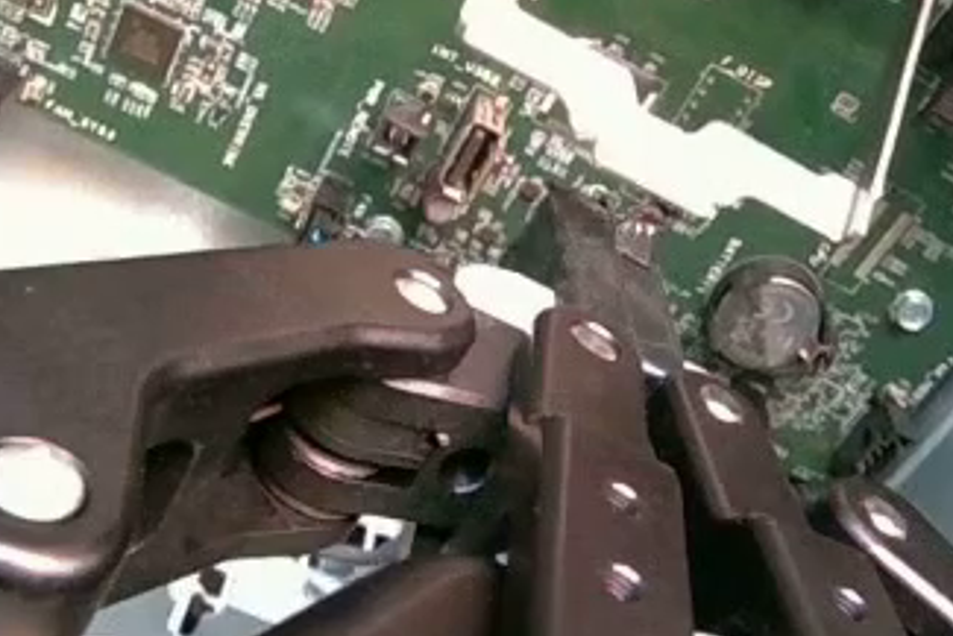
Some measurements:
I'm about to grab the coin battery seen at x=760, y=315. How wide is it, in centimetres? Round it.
2 cm
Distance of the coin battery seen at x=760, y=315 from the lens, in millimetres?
216 mm
